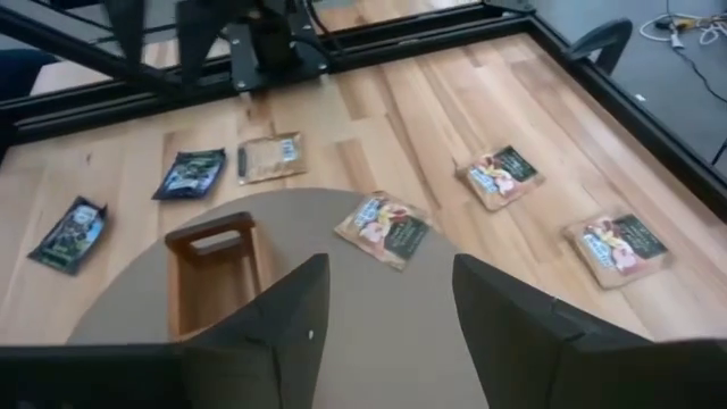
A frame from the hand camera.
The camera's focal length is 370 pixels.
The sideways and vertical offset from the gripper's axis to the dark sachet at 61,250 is 308 millimeters left and 112 millimeters down.
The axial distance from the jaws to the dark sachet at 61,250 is 227 millimeters.
